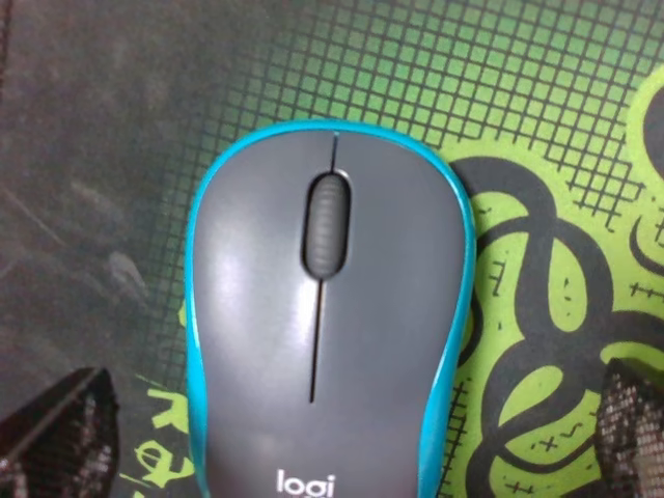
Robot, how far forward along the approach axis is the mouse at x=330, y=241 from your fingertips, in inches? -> ~0.2 in.
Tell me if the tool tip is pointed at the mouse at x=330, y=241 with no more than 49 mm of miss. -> Yes.
